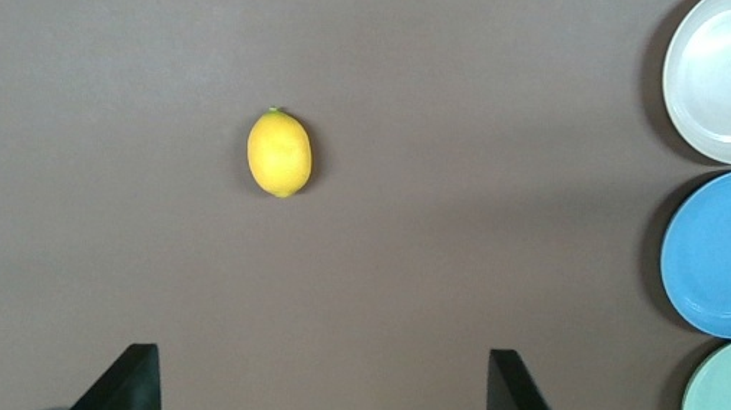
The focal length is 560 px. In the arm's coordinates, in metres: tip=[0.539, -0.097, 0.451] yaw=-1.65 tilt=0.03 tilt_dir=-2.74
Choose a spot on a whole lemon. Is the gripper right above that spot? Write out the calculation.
Whole lemon: pixel (277, 144)
Going straight down, the gripper lands at: (344, 177)
Gap right in the picture ≈ -0.062 m
Gap up in the picture ≈ 0.040 m
Picture right, in the arm's axes = (cos(yaw), sin(yaw)) = (cos(-1.65), sin(-1.65)) = (-0.079, -0.997)
Picture up, in the arm's axes = (-sin(yaw), cos(yaw)) = (0.997, -0.079)
Move = gap right × picture right + gap up × picture up = -0.062 × (-0.079, -0.997) + 0.040 × (0.997, -0.079) = (0.045, 0.059) m
Target = tip + move = (0.539, -0.097) + (0.045, 0.059) = (0.584, -0.038) m
Length of the move = √(0.045² + 0.059²) = 0.074 m
Lined up (within 0.02 m)? 0.074 ≥ 0.02, so no
